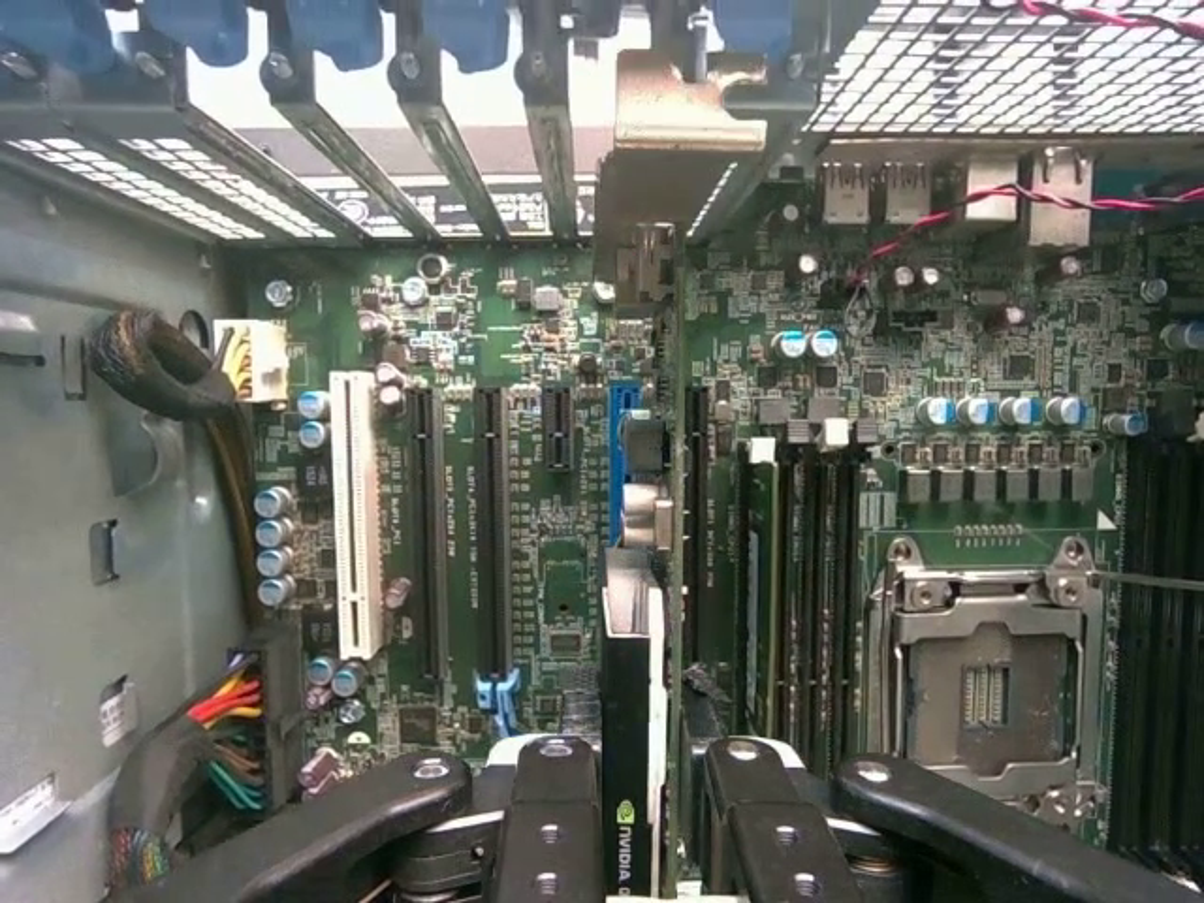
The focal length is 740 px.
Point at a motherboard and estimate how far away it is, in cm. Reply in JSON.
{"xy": [900, 437], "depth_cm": 23.1}
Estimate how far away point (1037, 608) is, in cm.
23.1
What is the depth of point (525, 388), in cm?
22.9
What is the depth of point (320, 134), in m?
0.133
